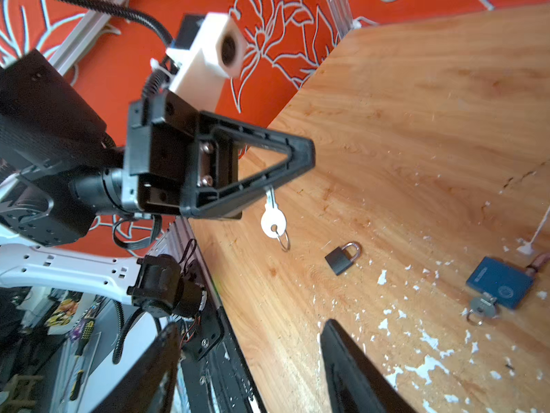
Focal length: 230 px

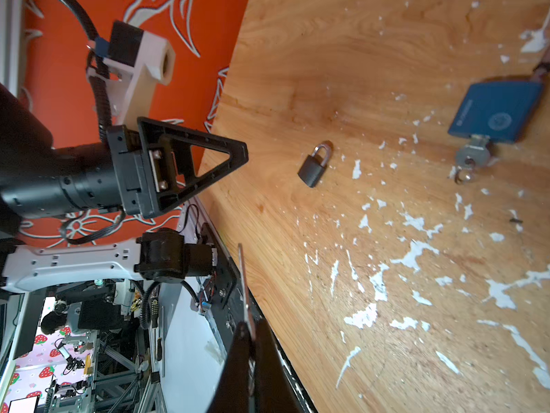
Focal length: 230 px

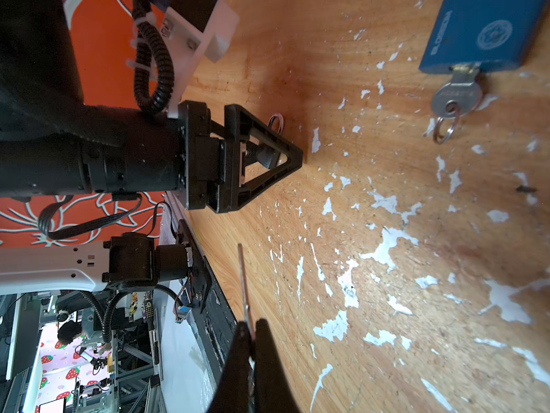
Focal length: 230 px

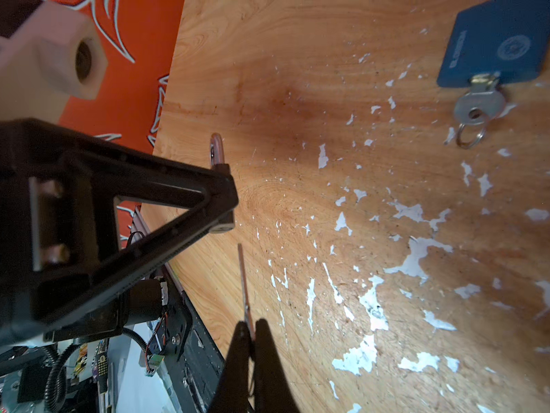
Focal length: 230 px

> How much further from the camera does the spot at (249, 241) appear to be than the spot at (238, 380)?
18.9 centimetres
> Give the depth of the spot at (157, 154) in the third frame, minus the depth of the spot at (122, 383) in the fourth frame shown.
-36.6 centimetres
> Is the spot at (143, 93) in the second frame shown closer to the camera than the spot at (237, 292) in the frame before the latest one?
yes
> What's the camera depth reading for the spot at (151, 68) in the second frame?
18.6 centimetres
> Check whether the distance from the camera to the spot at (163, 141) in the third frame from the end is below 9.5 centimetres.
no
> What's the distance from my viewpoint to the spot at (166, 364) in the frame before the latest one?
59.2 centimetres
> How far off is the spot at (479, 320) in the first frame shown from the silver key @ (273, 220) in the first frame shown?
26.1 centimetres
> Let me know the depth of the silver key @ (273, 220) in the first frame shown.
14.7 centimetres
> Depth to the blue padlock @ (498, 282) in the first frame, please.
26.0 centimetres
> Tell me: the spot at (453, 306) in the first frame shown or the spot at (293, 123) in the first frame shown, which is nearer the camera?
the spot at (453, 306) in the first frame shown
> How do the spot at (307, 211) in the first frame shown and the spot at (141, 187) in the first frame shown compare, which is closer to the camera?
the spot at (141, 187) in the first frame shown
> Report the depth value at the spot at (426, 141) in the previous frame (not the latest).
13.6 centimetres
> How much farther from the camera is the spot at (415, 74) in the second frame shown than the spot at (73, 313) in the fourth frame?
16.0 centimetres
